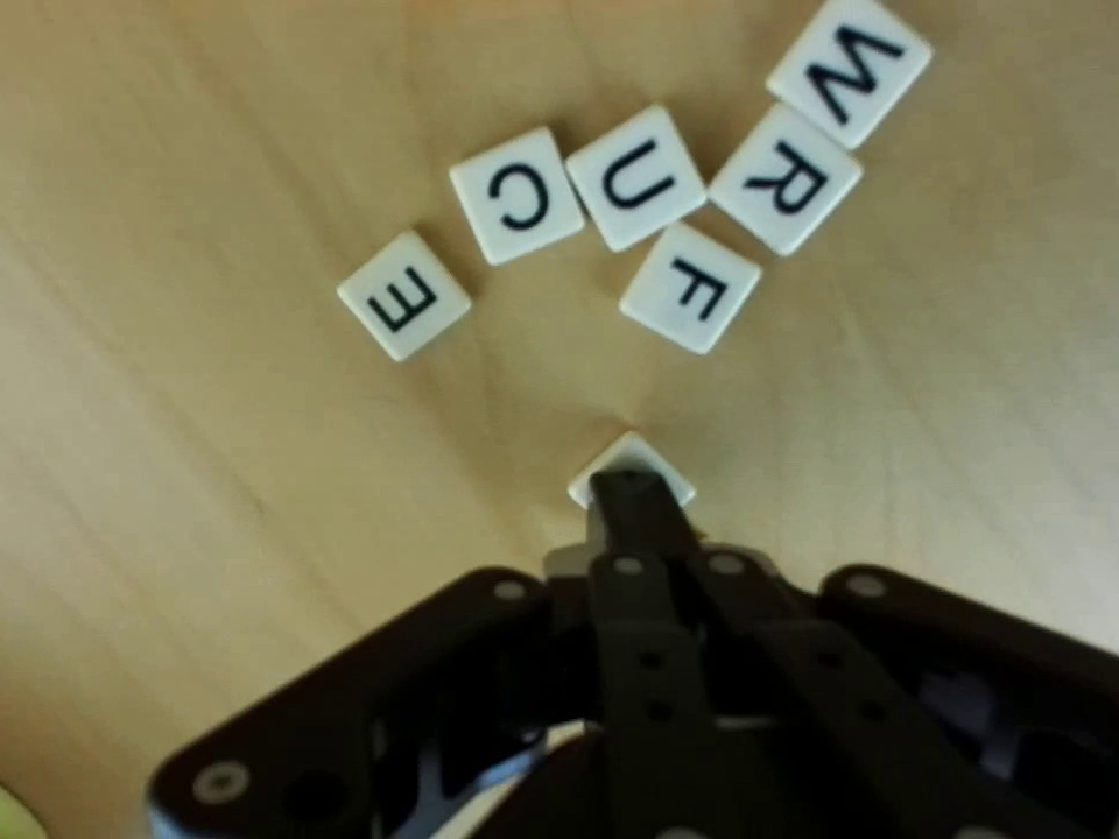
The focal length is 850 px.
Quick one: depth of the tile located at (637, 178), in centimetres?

14.5 centimetres

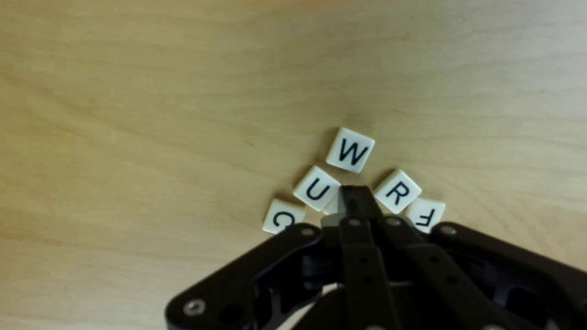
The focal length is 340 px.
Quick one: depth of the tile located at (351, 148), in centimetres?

16.2 centimetres

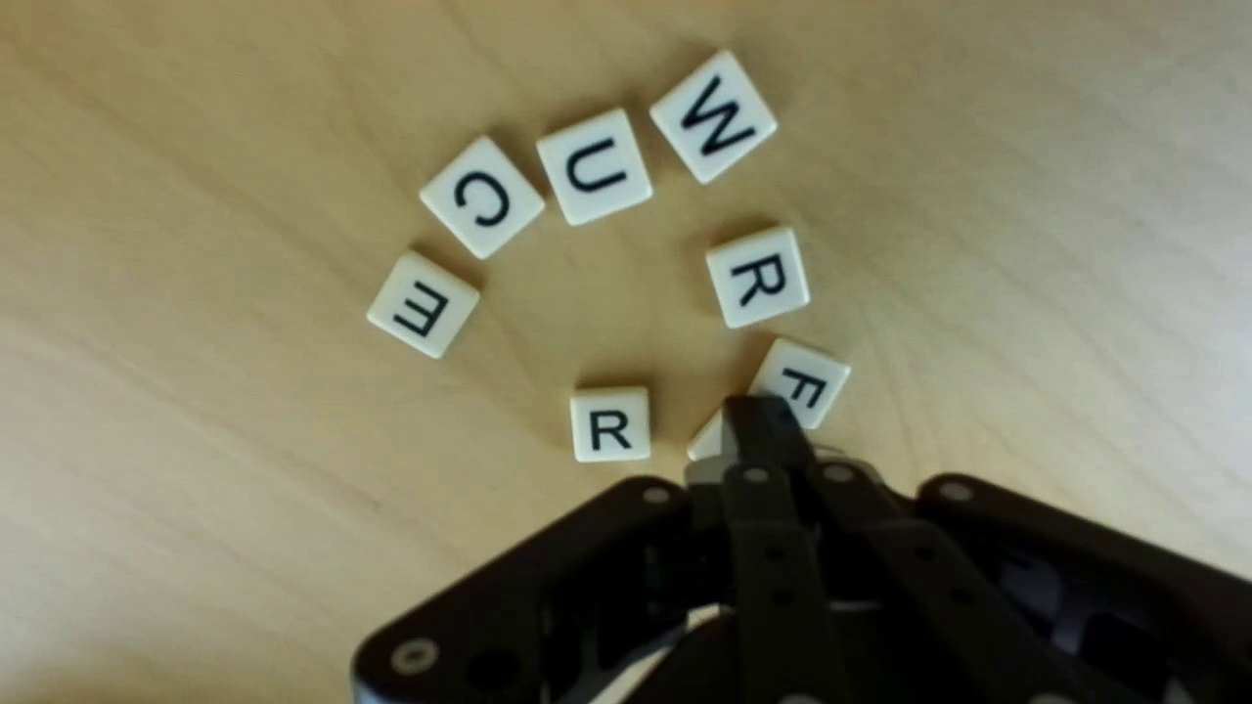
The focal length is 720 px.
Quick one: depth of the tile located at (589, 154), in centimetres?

14.2 centimetres

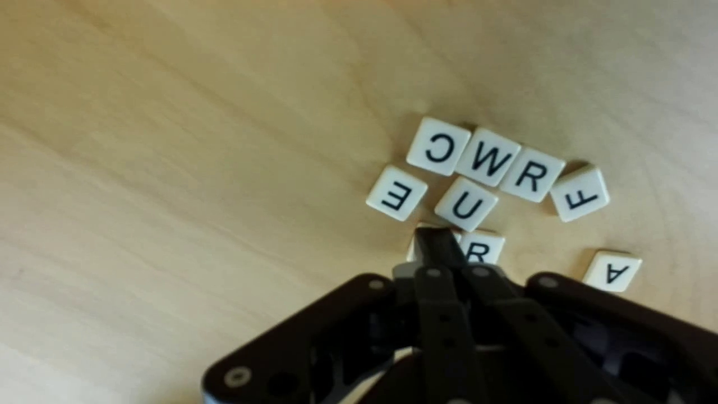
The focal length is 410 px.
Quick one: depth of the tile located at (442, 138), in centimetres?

14.9 centimetres

